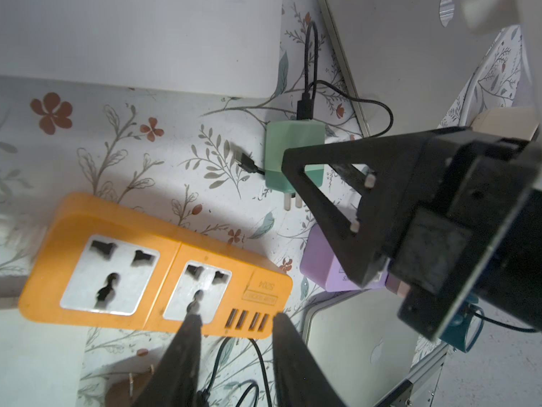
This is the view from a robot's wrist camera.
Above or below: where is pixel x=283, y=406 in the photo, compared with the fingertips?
Pixel x=283, y=406 appears below the fingertips in the photo.
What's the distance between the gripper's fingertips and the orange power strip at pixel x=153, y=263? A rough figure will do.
The orange power strip at pixel x=153, y=263 is 0.05 m away.
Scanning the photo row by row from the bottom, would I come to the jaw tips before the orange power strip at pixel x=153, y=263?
Yes.
